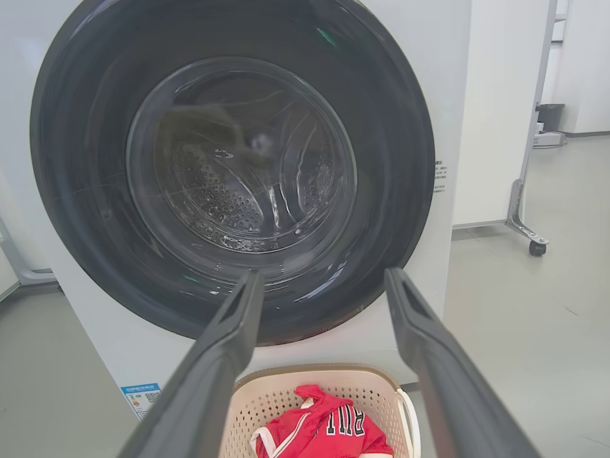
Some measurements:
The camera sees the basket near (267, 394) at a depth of 49.9 cm.
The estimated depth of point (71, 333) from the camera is 76.8 cm.
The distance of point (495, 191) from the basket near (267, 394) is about 101.5 cm.
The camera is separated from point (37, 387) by 61.5 cm.
